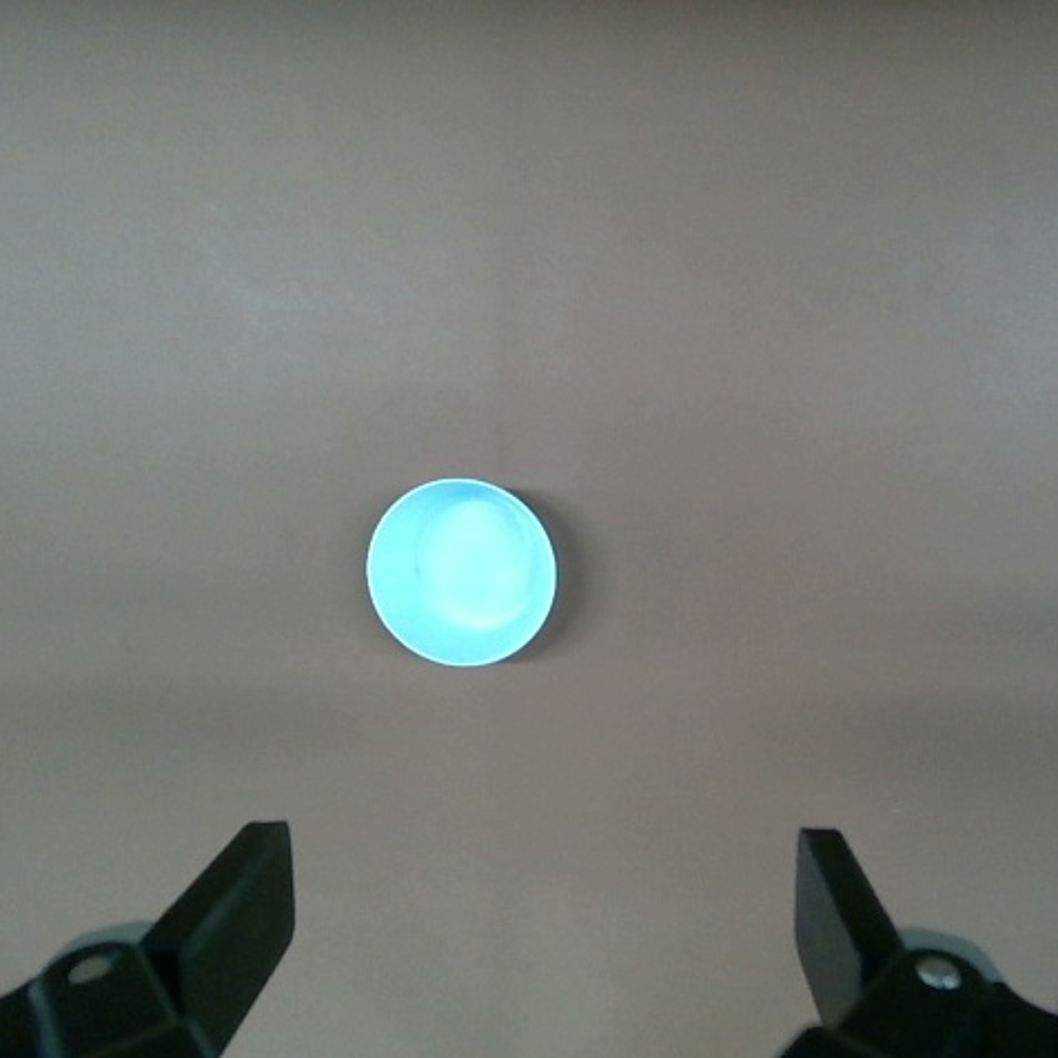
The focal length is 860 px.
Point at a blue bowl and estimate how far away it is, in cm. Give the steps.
Location: (462, 575)
Edge pixels: (367, 573), (555, 573)
Span in pixels = 555 - 367 = 188 px
Actual span: about 11.9 cm
Depth = focal length * actual span / span in pixels = 860 * 11.9 / 188 = 54.4 cm
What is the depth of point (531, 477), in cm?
56.5
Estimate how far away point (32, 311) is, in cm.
57.5
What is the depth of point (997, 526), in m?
0.545
